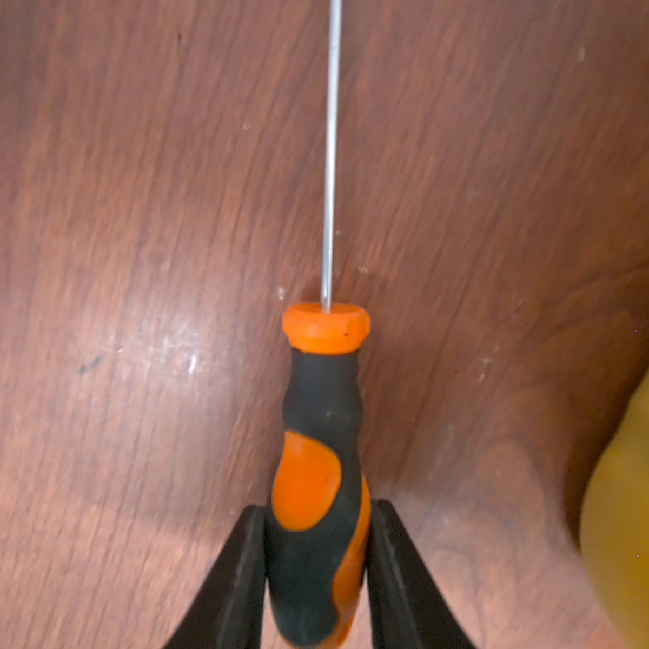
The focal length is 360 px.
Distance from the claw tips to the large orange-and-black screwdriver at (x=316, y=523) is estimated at 2.3 centimeters.
